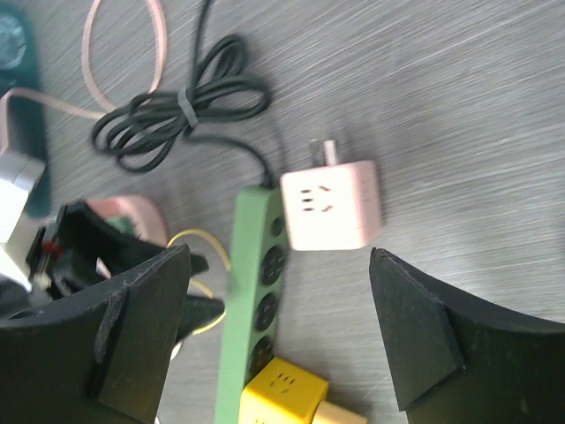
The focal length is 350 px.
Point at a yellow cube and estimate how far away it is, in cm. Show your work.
Pixel: (285, 393)
Edges: (244, 390), (327, 390)
Size in the image = 327 − 244 = 83 px
Real size ≈ 7.5 cm
Depth = focal length × real size ÷ size in the image = 350 × 7.5 ÷ 83 = 31.6 cm
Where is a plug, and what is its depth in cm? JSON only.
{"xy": [332, 202], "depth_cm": 23.2}
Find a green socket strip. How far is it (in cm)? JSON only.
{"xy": [259, 238], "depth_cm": 27.7}
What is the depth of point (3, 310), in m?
0.22
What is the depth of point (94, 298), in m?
0.09
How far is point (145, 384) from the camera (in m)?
0.10
